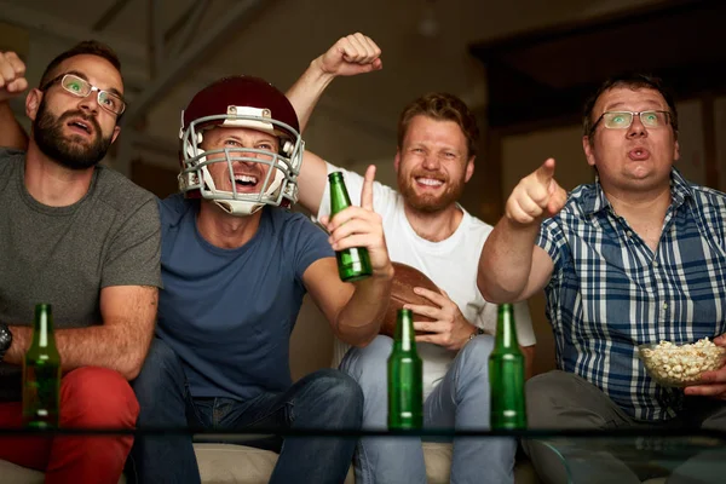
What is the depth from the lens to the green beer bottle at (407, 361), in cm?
165.2
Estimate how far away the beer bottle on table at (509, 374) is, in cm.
159.4
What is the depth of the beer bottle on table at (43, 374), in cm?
164.9
